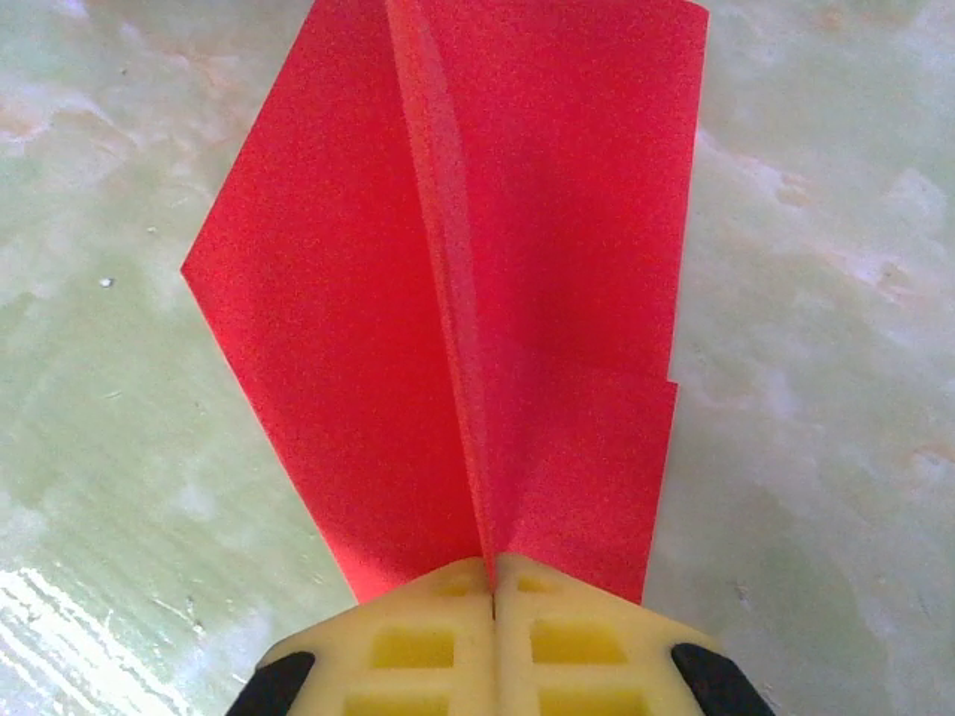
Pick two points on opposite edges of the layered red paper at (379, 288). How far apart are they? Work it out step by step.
Actual span ≈ 10.1 cm
Edges: (183, 272), (674, 313)
Span in pixels = √((674 − 183)² + (313 − 272)²) = 493 px
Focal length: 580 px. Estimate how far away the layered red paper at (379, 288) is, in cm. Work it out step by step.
Distance from the camera = focal length × actual span / span in pixels = 580 × 10.1 / 493 = 11.9 cm
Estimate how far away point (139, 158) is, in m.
0.126
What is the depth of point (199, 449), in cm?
10.6
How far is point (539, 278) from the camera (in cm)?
12.0
